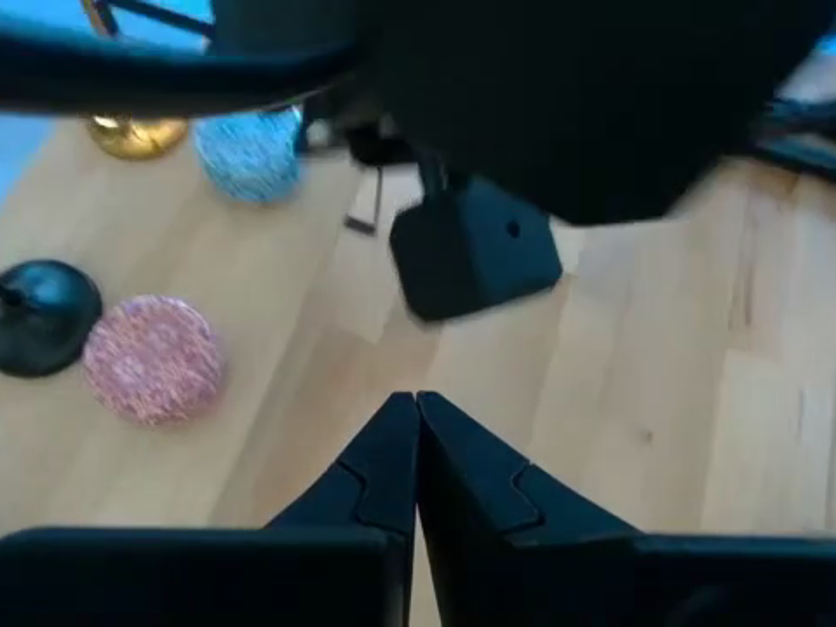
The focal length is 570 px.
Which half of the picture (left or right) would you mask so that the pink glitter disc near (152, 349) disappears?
Left
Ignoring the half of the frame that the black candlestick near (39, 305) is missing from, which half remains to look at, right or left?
Left
